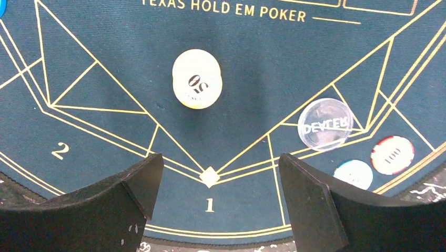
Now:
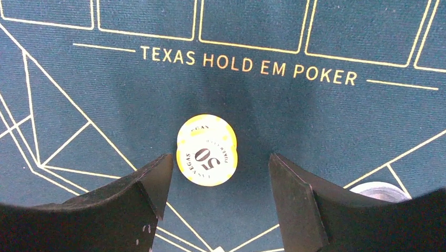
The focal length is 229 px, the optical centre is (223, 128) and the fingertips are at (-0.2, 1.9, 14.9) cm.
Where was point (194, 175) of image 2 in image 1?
[188, 99]
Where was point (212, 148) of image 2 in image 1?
[201, 75]
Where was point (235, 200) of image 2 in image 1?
[221, 122]
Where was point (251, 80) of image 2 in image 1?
[229, 19]
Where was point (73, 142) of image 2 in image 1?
[82, 80]
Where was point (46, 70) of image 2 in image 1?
[56, 15]
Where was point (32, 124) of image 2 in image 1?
[43, 66]
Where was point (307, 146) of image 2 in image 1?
[274, 72]
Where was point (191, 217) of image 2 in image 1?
[185, 142]
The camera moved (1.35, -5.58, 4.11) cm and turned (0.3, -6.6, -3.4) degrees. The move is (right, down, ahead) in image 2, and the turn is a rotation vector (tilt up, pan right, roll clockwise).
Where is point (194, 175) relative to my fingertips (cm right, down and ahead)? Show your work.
Match in image 1: (188, 99)
Lens distortion: small
Corrected for the turn = (188, 99) rotated by (-0.3, 6.6, 3.4) degrees = (216, 99)
Shift in y = 99 - 175 = -76 px
Pixels from centre = 99 - 128 = -29 px
Depth = (focal length * move down - pixels from centre * move ahead) / shift = (229 * (-5.58) - (-29) * 4.11) / (-76) = (-1277.82 - (-119.19)) / (-76) = -1158.63 / (-76) = 15.2 cm
Right of the camera = (x - centre x) * depth / focal length = (194 - 223) * 15.2 / 229 = -1.9 cm
Down from the camera = (y - centre y) * depth / focal length = (175 - 128) * 15.2 / 229 = 3.1 cm
Offset = (right, down, depth) - fingertips = (-1.9, 3.1, 15.2) - (-0.2, 1.9, 14.9) = (-1.7, 1.2, 0.3) cm
Would closing now pinch that exact spot? maybe
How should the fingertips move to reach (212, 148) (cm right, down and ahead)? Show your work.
Match in image 1: (201, 75)
Lens distortion: small
Corrected for the turn = (201, 75) rotated by (-0.3, 6.6, 3.4) degrees = (231, 76)
Shift in y = 76 - 148 = -72 px
Pixels from centre = 76 - 128 = -52 px
Depth = (focal length * move down - pixels from centre * move ahead) / shift = (229 * (-5.58) - (-52) * 4.11) / (-72) = (-1277.82 - (-213.72)) / (-72) = -1064.1 / (-72) = 14.8 cm
Right of the camera = (x - centre x) * depth / focal length = (212 - 223) * 14.8 / 229 = -0.7 cm
Down from the camera = (y - centre y) * depth / focal length = (148 - 128) * 14.8 / 229 = 1.3 cm
Offset = (right, down, depth) - fingertips = (-0.7, 1.3, 14.8) - (-0.2, 1.9, 14.9) = (-0.5, -0.6, -0.1) cm
Would closing now pinch that exact spot? yes
